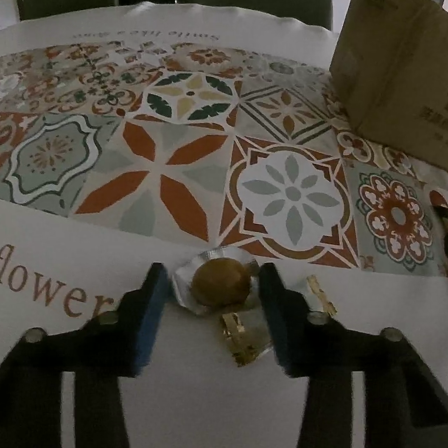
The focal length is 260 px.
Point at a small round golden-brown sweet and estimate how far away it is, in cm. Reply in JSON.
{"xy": [221, 281], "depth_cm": 11.1}
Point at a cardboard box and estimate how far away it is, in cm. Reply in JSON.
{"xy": [419, 86], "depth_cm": 14.6}
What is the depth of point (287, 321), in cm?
7.7
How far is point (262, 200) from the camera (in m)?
0.158
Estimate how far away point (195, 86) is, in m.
0.232
